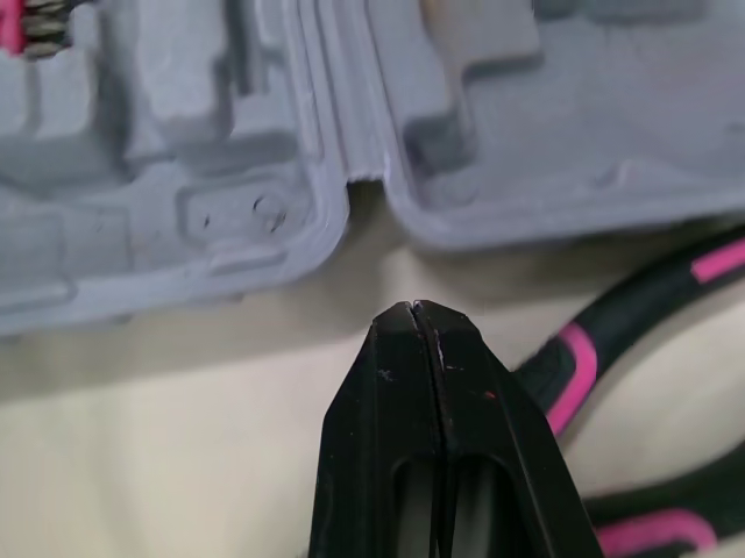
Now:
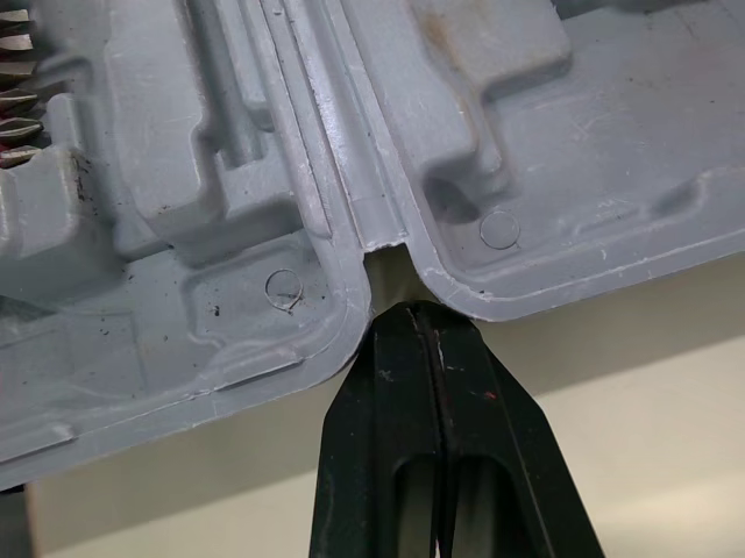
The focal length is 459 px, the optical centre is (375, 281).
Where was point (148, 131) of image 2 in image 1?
moved
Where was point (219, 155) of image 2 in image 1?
moved
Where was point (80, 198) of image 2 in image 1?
moved
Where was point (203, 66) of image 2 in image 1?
moved
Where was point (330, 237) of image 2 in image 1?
moved
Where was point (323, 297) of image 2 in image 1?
moved
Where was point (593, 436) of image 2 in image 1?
[129, 444]
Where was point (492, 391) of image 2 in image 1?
on the gripper
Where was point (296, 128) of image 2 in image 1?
moved
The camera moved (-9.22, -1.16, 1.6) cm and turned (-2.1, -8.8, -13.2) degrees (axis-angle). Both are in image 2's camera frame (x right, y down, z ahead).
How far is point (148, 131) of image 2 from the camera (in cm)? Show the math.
In image 1: it moved, so can't triangulate
Depth ~ 9.5 cm
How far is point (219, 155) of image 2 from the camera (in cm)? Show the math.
In image 1: it moved, so can't triangulate
Depth ~ 9.7 cm
